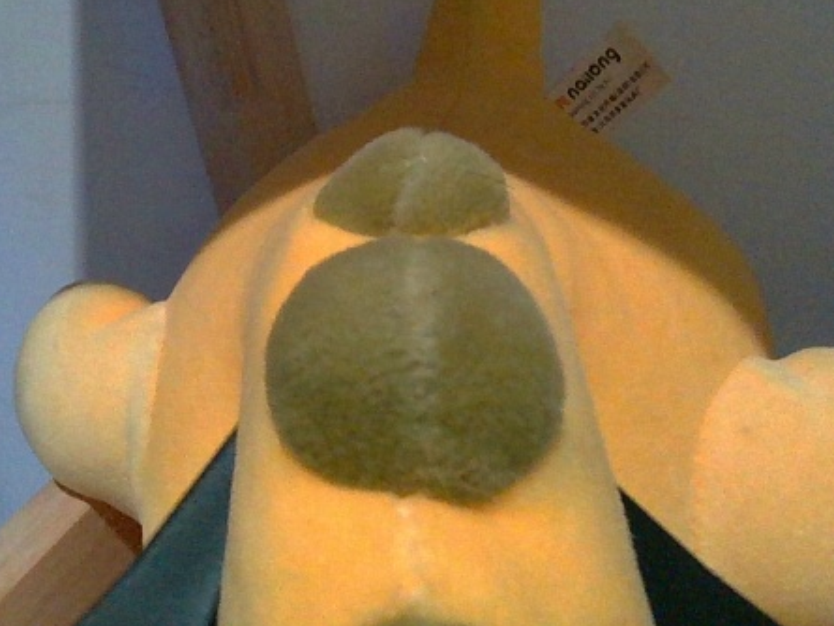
* **measured depth of the orange-yellow plush toy at (473, 402):** 6.2cm.
* **the orange-yellow plush toy at (473, 402) left-right offset relative to the gripper:** 0.5cm right.
* **vertical gripper jog to the orange-yellow plush toy at (473, 402) in wrist frame:** 2.7cm up.
